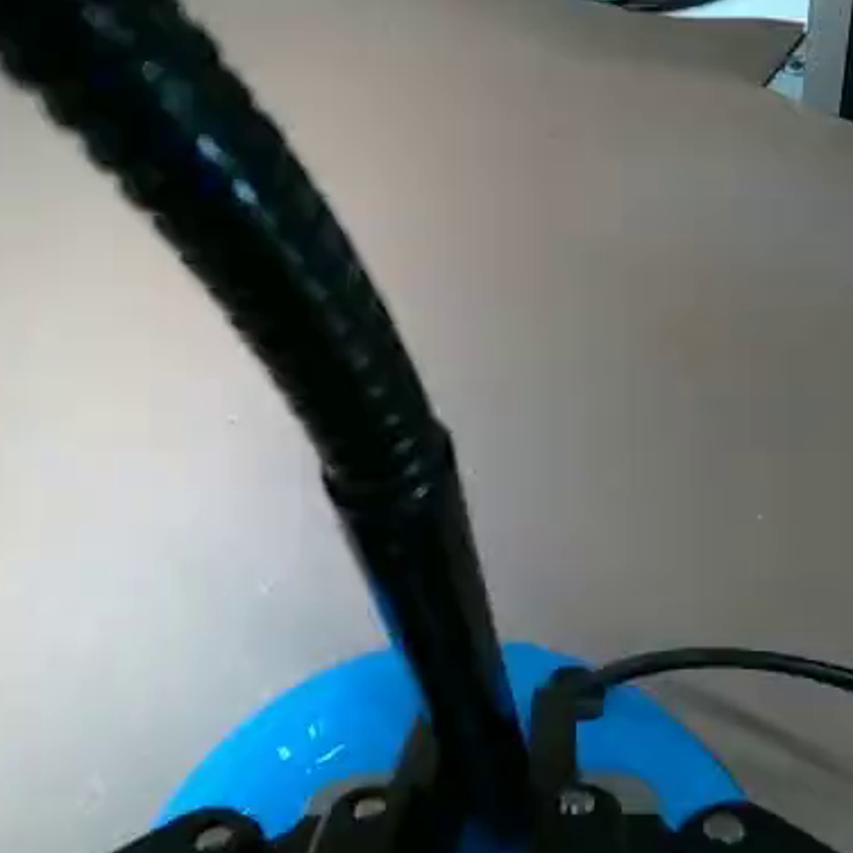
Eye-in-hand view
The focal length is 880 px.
the black gooseneck stem at (391, 461) offset left or right of the jaws (millimetres; positive means right): -5
viewer distance to the black gooseneck stem at (391, 461) (millimetres): 73
Image up/down needed from the tool axis for the black gooseneck stem at (391, 461): up
